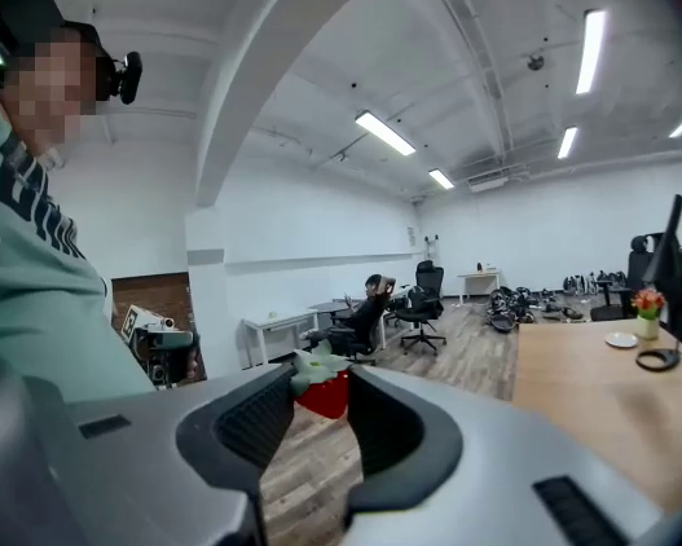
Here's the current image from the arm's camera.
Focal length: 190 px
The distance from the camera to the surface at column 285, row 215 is 2.74m.
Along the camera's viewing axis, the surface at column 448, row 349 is 2.32m out.
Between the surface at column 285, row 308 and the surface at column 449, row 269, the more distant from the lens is the surface at column 449, row 269.
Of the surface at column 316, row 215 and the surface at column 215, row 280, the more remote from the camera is the surface at column 316, row 215.
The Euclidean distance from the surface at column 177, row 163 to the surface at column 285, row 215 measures 1.60m.
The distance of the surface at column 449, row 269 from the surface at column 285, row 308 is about 4.83m.
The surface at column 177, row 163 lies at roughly 1.72m from the camera.
